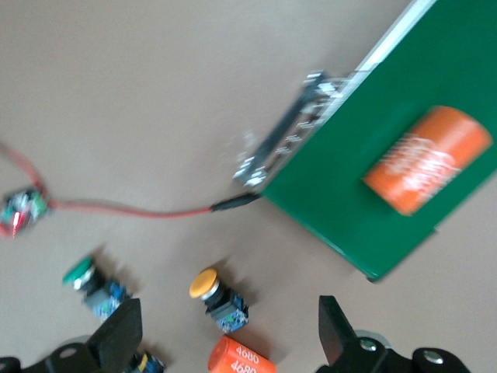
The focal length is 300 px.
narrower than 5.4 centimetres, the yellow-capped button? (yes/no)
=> Yes
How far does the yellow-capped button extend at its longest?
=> 8.3 centimetres.
